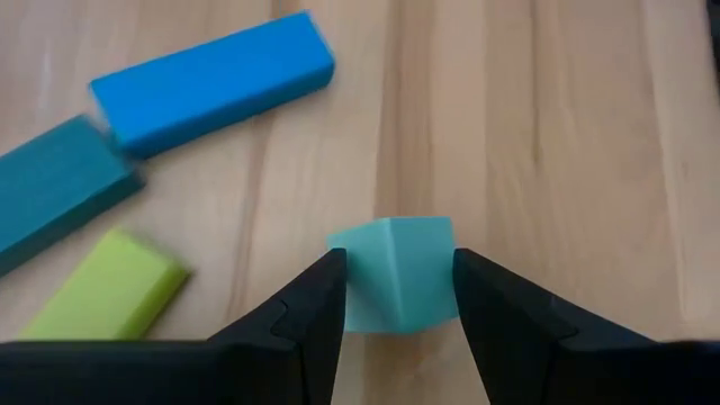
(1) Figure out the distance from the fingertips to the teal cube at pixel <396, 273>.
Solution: The teal cube at pixel <396, 273> is 16 millimeters away.
